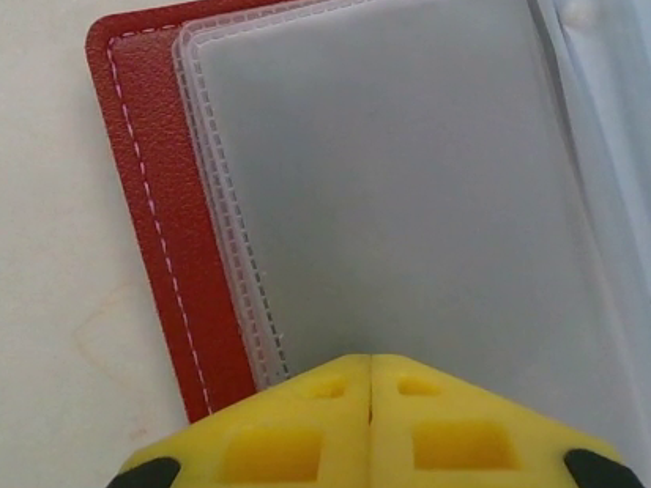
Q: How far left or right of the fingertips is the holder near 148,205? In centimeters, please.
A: 3.5 centimeters left.
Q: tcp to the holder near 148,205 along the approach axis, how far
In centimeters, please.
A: Approximately 1.6 centimeters.
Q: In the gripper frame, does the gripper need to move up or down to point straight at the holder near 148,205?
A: Up.
